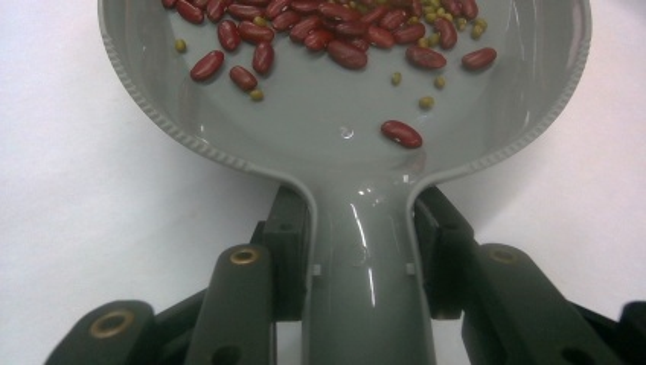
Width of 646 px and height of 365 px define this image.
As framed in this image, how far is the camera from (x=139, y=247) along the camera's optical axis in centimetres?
13.2

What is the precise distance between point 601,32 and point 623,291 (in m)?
0.173

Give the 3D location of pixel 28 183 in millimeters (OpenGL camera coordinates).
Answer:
(-125, 0, -139)

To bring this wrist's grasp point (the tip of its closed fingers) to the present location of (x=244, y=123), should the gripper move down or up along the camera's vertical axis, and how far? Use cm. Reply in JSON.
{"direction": "up", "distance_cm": 2.9}

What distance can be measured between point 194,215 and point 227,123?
44 mm

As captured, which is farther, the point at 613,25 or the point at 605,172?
the point at 613,25

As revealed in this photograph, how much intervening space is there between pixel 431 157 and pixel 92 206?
13.7cm

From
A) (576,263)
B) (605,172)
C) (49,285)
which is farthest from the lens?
(605,172)

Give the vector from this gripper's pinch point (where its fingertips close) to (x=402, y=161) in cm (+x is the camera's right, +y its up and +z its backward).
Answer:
(1.8, 1.5, -0.1)

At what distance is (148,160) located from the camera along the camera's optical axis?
0.148 m

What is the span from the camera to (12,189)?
137 mm

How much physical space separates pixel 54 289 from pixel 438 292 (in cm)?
13.7

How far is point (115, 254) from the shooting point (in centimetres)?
13.0

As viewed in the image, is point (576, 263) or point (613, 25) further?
point (613, 25)

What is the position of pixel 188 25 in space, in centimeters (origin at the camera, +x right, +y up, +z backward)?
(-5.8, 6.8, -14.2)

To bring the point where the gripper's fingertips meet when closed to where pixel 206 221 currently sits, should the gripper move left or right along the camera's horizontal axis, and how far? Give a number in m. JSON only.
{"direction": "left", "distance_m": 0.059}

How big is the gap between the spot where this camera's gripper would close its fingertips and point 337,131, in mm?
30

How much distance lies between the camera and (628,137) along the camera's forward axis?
18.0 cm

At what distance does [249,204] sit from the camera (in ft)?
0.471

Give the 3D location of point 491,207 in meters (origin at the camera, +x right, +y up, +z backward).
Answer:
(0.079, -0.012, -0.154)

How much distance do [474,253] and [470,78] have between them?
98 mm

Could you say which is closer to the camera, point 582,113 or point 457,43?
point 457,43

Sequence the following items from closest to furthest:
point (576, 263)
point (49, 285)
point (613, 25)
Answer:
point (49, 285) → point (576, 263) → point (613, 25)

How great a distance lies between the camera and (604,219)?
15.7cm

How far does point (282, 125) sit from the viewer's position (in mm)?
125

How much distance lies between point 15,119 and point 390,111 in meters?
0.170

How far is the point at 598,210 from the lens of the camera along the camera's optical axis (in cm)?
15.9
